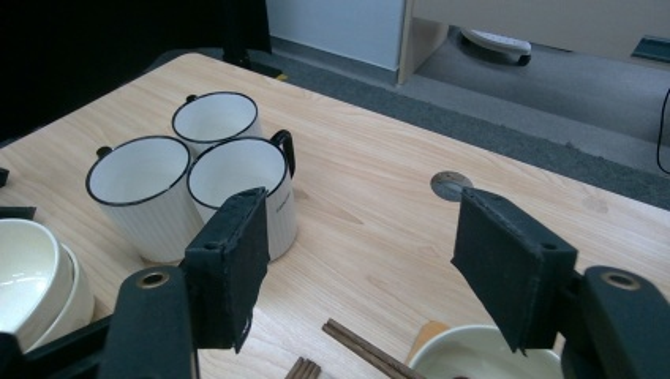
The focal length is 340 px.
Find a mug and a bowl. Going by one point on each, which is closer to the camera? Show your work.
Mug: pixel (136, 179), depth ≈ 33.7 cm
Bowl: pixel (35, 267), depth ≈ 28.5 cm
Compare the depths: 28.5 < 33.7
Answer: bowl
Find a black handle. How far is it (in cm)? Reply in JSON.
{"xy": [282, 138], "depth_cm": 34.3}
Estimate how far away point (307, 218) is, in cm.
37.7
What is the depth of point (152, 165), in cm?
33.7
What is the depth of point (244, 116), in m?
0.38
